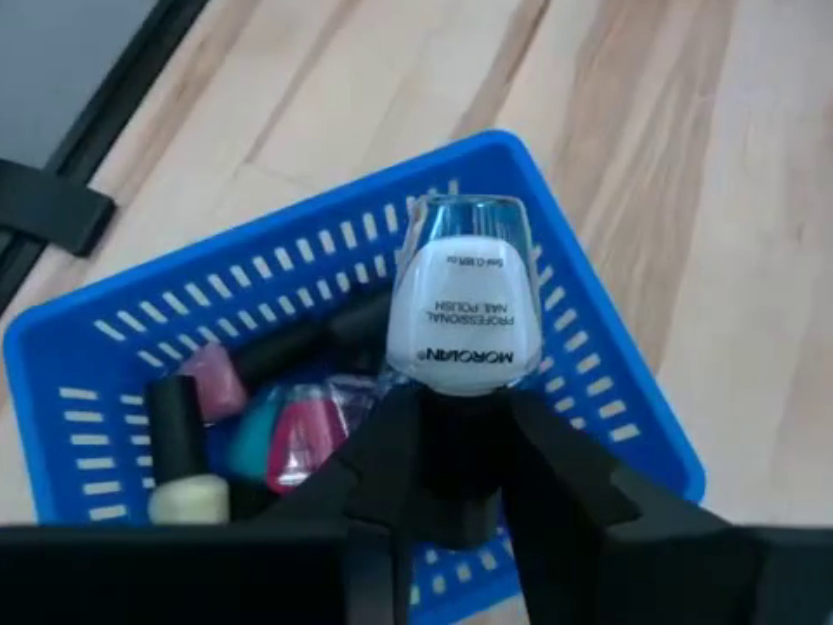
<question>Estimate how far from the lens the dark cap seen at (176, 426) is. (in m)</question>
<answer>approx. 0.168 m</answer>
